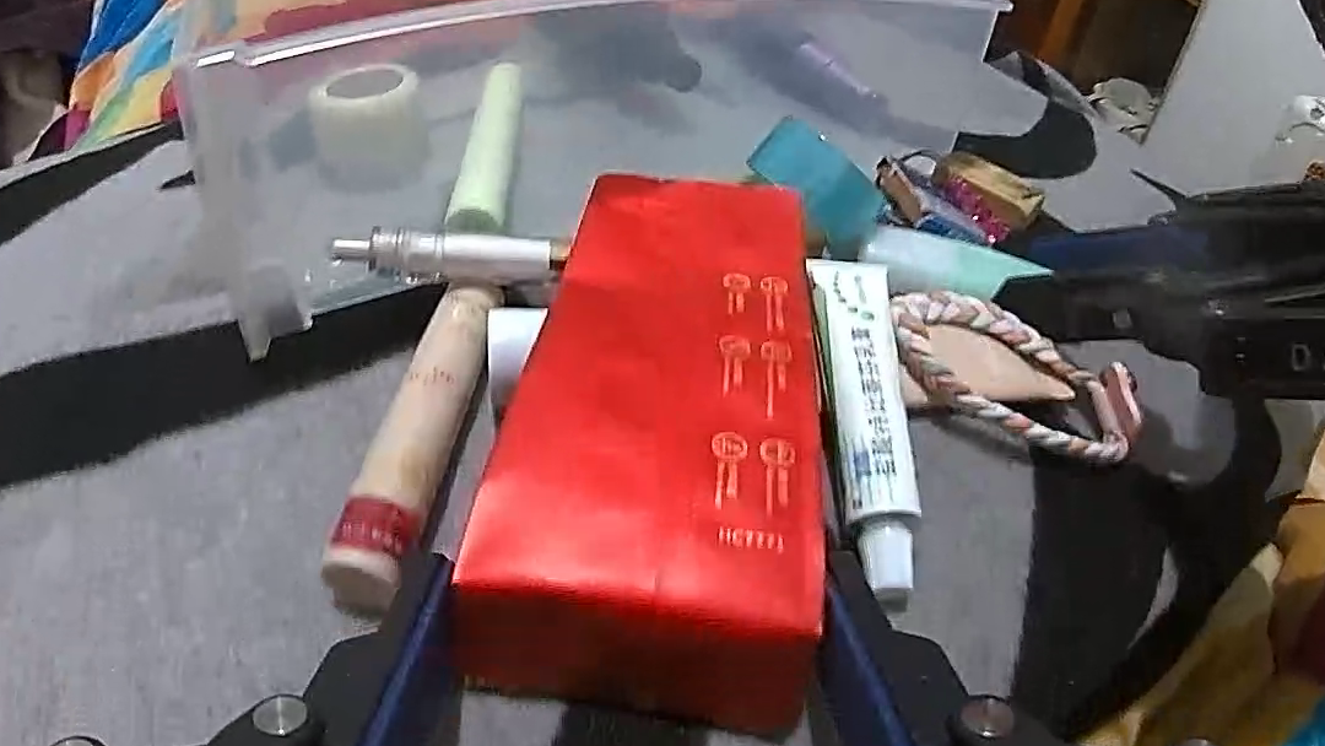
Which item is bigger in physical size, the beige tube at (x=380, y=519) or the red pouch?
red pouch
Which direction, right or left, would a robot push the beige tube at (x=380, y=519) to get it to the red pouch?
right
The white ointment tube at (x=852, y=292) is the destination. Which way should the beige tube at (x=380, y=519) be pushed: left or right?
right
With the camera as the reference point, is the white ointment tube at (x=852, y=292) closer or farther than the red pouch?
farther
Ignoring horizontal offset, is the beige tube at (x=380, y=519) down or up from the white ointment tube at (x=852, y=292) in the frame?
down
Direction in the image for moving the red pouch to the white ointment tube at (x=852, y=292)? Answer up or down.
up
